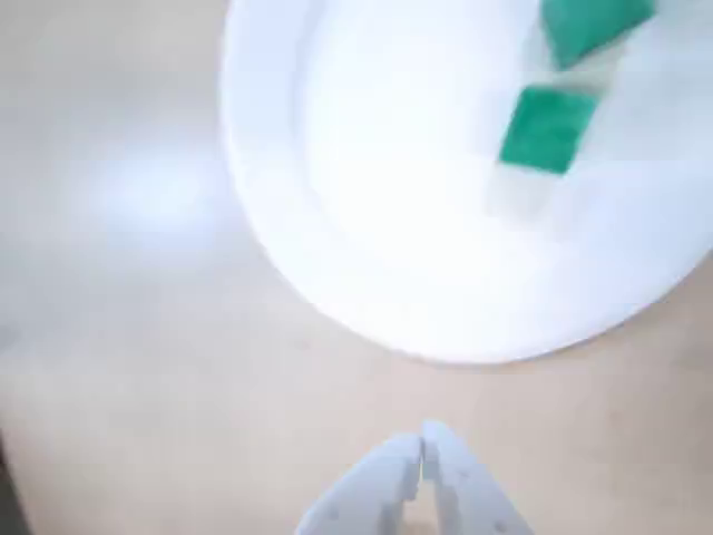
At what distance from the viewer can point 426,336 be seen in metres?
0.16

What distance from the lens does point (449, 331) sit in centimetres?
15.4

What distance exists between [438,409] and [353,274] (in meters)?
0.08

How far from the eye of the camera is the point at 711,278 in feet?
0.42

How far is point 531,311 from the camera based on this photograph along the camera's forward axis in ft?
0.47

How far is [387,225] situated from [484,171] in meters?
0.04

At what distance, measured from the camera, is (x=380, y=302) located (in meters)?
0.16

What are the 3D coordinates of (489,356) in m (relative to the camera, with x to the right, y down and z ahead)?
(0.064, 0.025, 0.150)

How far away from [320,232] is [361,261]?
0.070 feet

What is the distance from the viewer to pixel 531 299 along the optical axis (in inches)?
5.63

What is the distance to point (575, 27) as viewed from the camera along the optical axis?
0.355 feet

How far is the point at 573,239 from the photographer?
13.5 cm

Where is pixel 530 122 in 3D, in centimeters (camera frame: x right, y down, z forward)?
(6.2, -5.2, 11.8)

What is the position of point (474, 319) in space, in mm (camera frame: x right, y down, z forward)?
(58, 10, 151)

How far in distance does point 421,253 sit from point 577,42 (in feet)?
0.26

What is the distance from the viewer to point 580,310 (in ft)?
0.45
